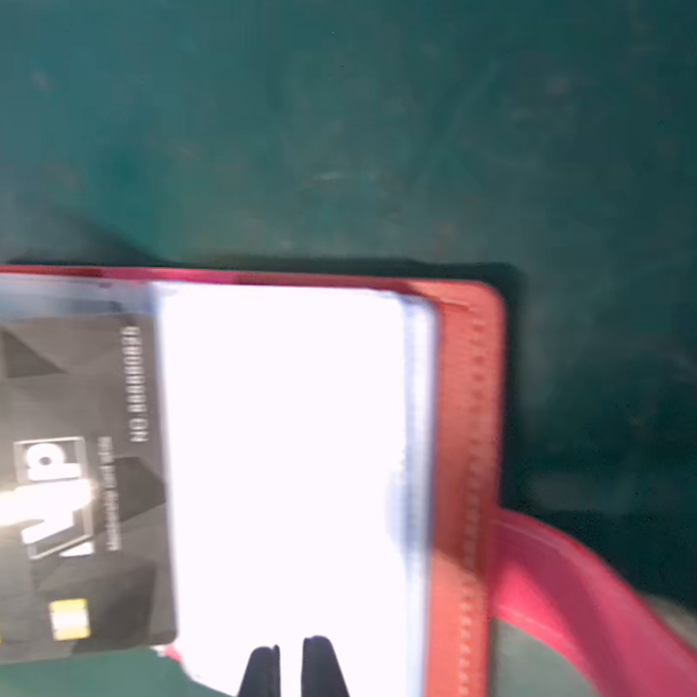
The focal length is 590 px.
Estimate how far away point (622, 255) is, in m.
0.097
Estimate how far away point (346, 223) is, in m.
0.122
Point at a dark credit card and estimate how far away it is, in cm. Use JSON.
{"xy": [40, 395], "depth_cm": 13.8}
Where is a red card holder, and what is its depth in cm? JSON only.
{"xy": [471, 308], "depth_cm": 10.8}
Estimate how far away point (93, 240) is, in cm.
16.1
